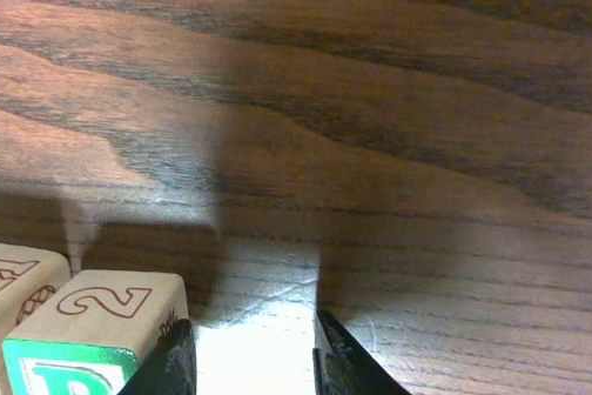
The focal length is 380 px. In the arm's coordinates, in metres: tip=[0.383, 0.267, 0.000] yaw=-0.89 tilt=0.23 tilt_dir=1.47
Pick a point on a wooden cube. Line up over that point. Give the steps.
Wooden cube: at (76, 348)
Going straight down, the gripper lands at: (248, 332)
Offset right in the image ≈ -0.030 m
Offset up in the image ≈ 0.012 m, after correcting for the viewing angle (in raw pixels, the point is below the landing spot)
Image right, in the arm's axes = (cos(yaw), sin(yaw)) = (cos(-0.89), sin(-0.89)) = (0.629, -0.777)
Image up, in the arm's axes = (-sin(yaw), cos(yaw)) = (0.777, 0.629)
Move = offset right × image right + offset up × image up = -0.030 × (0.629, -0.777) + 0.012 × (0.777, 0.629) = (-0.010, 0.031) m
New position = tip + move = (0.383, 0.267) + (-0.010, 0.031) = (0.373, 0.298) m
Length of the move = √((-0.010)² + 0.031²) = 0.033 m
Already lined up (within 0.02 m)? 0.033 ≥ 0.02, so no
